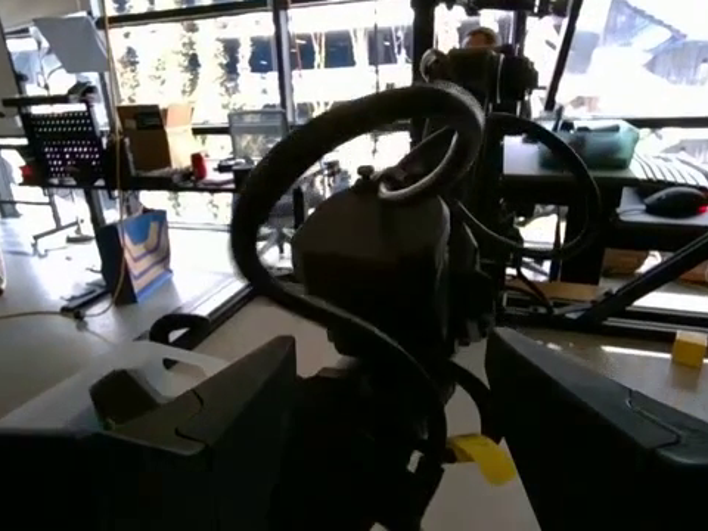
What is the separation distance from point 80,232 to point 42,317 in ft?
4.547

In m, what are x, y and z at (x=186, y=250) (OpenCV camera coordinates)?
(-1.270, -0.117, 3.555)

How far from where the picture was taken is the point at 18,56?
3481 mm

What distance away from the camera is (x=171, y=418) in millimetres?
62

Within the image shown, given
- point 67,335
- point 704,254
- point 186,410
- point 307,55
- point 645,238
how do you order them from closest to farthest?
point 186,410 → point 704,254 → point 645,238 → point 67,335 → point 307,55

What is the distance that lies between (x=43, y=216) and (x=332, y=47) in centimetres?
285.4

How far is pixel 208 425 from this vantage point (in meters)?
0.060

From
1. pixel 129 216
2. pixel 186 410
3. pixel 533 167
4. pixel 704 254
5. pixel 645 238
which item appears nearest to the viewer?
pixel 186 410

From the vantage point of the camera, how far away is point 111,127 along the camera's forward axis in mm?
2263

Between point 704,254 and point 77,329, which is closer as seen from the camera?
point 704,254

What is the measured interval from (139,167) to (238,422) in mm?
2562

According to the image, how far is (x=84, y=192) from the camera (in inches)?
107.27

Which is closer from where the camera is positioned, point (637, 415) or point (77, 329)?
point (637, 415)

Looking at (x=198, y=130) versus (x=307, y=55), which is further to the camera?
(x=198, y=130)

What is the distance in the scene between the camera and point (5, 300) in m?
2.865

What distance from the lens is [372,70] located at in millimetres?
3340

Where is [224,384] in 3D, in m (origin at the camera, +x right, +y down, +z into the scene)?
(-0.020, 0.019, 0.074)

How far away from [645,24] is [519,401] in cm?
367.8

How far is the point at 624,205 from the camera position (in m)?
0.970

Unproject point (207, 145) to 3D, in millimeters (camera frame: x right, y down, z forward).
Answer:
(-1155, -943, 3698)

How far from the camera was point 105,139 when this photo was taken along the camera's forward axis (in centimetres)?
224.1

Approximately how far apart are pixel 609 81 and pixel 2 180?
4800 mm

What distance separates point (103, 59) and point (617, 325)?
141.29 inches
